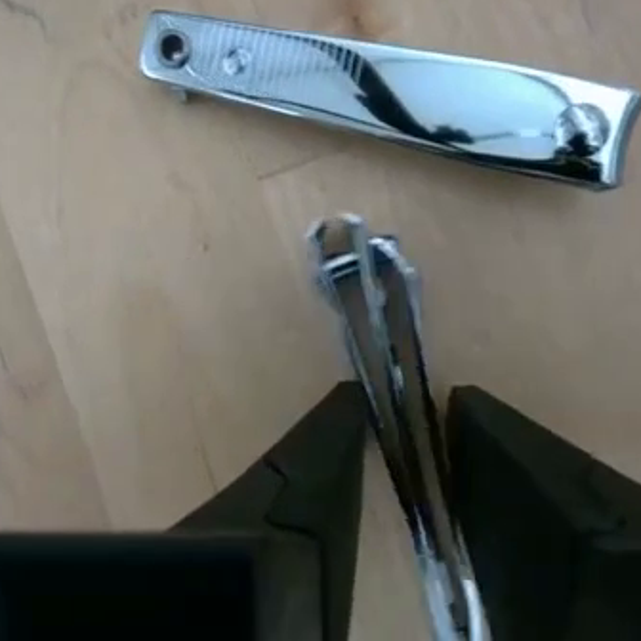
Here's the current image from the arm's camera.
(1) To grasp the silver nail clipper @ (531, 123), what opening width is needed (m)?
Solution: 0.012
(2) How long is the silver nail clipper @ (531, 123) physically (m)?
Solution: 0.071
